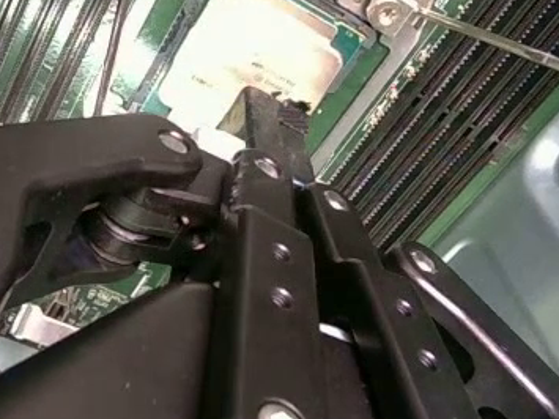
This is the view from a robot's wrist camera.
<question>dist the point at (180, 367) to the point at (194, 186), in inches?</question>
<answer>About 1.8 in</answer>
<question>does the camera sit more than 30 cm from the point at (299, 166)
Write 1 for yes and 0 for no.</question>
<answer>0</answer>
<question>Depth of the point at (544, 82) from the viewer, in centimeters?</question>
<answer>About 18.7 cm</answer>
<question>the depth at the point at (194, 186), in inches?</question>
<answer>About 4.4 in</answer>
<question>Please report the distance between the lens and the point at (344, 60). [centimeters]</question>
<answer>About 17.7 cm</answer>
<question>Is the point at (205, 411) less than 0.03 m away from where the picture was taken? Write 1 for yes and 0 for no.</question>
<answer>0</answer>
